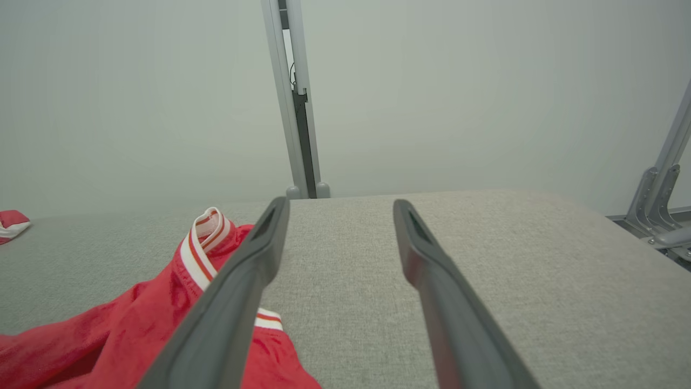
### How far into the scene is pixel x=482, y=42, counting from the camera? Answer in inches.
23.4

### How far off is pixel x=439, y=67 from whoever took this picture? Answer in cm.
62.0

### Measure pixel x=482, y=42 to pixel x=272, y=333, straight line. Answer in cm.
72.7

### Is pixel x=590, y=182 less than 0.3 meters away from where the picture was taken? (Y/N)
N

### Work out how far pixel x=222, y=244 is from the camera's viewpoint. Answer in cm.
25.7

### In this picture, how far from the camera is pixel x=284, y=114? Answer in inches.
26.5

